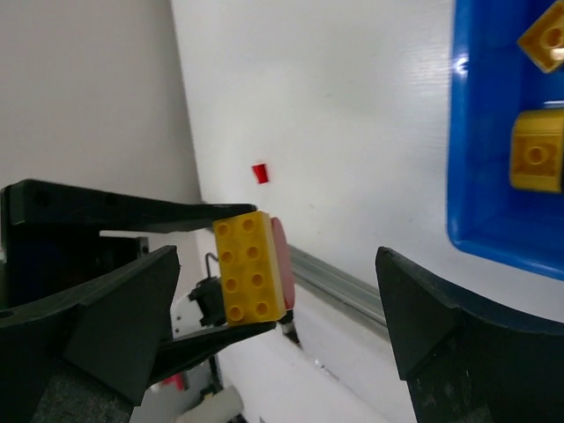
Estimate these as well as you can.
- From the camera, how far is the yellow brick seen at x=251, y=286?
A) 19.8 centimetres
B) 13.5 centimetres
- A)
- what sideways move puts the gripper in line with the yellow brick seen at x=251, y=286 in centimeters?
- left: 1.6 centimetres
